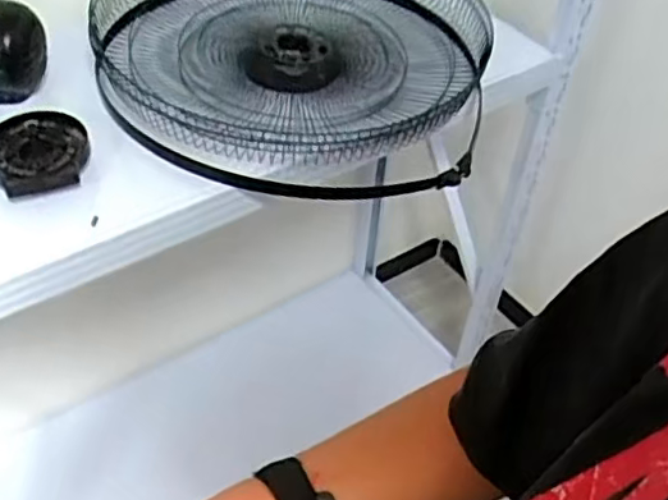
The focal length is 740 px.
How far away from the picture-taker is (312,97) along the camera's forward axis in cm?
97.0

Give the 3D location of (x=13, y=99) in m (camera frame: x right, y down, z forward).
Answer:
(-0.388, -0.180, 0.917)

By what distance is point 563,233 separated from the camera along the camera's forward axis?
143.1 centimetres

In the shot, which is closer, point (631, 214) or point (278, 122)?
point (278, 122)

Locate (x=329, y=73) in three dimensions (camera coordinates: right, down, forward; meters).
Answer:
(-0.006, -0.222, 0.974)

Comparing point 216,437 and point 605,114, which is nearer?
point 605,114

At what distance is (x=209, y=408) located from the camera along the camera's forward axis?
5.498 ft

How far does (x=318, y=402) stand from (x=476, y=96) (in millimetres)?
1015

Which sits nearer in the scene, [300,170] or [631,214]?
[300,170]

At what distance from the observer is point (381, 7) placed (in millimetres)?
1126

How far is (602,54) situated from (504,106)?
20.7 cm

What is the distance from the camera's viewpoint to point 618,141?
135.5 centimetres

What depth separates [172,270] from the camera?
1.60 metres

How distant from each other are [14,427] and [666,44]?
1.42 meters

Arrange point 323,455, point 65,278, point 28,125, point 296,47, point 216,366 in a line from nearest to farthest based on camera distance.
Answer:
1. point 323,455
2. point 65,278
3. point 28,125
4. point 296,47
5. point 216,366

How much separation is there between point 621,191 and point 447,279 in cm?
63.8

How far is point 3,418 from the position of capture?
4.805 feet

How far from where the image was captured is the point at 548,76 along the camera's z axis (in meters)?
1.11

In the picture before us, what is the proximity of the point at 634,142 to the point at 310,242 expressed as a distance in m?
0.71

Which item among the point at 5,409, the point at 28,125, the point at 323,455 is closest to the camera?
the point at 323,455

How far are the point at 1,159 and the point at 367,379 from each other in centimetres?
114.8

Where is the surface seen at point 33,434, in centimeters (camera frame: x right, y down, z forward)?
(-62.4, 38.3, 150.6)

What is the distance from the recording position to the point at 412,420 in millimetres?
443
